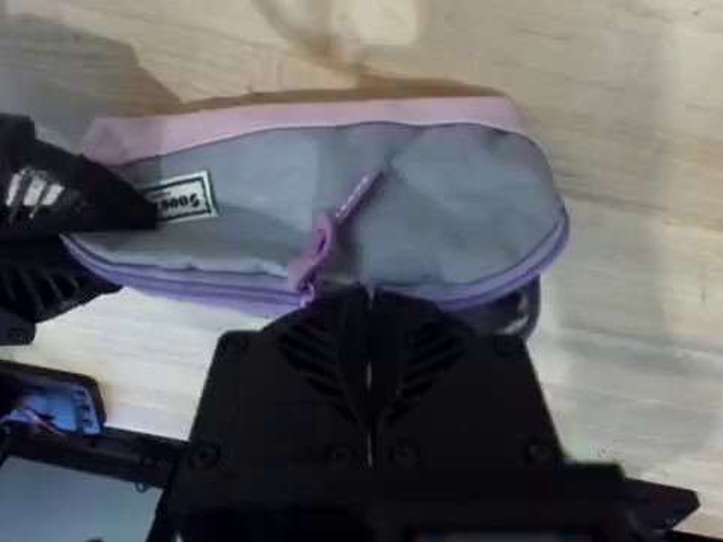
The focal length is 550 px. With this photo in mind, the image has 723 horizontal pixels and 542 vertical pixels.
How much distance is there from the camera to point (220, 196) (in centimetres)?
23.9

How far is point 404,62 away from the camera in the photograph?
9.66 inches

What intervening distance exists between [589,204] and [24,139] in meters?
0.26

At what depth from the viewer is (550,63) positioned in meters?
0.24

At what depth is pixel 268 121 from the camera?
24.0 centimetres

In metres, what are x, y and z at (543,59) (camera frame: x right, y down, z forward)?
(0.079, -0.093, 0.239)

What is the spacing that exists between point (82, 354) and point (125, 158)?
0.738 feet

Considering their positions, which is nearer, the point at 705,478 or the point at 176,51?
the point at 176,51

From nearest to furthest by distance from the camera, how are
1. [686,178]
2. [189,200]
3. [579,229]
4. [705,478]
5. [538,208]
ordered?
[538,208], [189,200], [686,178], [579,229], [705,478]

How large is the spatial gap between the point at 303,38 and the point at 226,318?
198mm

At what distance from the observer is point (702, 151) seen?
25.8 cm

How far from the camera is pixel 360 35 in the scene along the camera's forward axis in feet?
0.79

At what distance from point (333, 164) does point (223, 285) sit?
0.07 metres

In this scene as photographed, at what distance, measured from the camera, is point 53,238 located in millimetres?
225

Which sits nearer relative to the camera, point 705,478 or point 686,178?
point 686,178

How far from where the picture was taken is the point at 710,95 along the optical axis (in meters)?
0.24

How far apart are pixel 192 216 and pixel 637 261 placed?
0.24 m

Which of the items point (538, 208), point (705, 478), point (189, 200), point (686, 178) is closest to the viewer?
point (538, 208)

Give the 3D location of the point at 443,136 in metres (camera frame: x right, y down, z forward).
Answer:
(0.034, -0.056, 0.227)

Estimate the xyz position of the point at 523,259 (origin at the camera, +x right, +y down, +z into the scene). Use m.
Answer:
(0.063, -0.004, 0.214)

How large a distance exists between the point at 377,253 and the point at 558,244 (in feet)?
0.23

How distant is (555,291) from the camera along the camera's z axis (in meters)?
0.33
